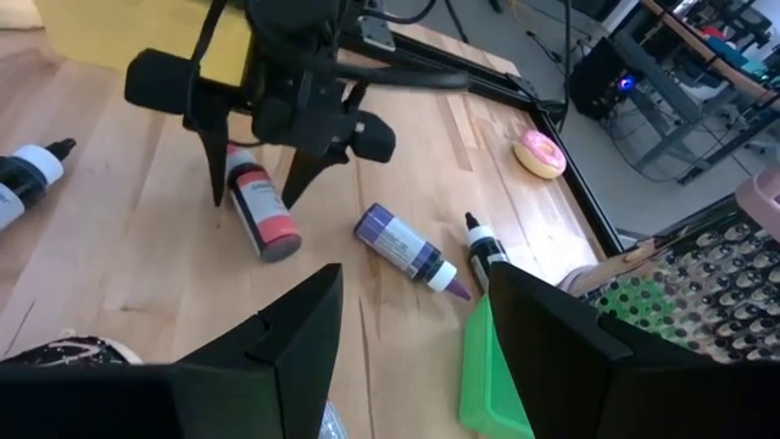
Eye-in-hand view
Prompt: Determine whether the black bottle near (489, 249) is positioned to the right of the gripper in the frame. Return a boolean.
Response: True

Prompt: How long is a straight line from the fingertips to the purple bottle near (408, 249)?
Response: About 23.7 centimeters.

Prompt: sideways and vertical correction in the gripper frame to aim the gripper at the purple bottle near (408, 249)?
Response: Right by 0.6 centimeters, down by 9.3 centimeters.

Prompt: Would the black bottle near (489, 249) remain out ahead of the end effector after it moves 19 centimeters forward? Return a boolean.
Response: True

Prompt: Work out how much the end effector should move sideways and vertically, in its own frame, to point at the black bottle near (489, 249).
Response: Right by 8.8 centimeters, down by 11.2 centimeters.

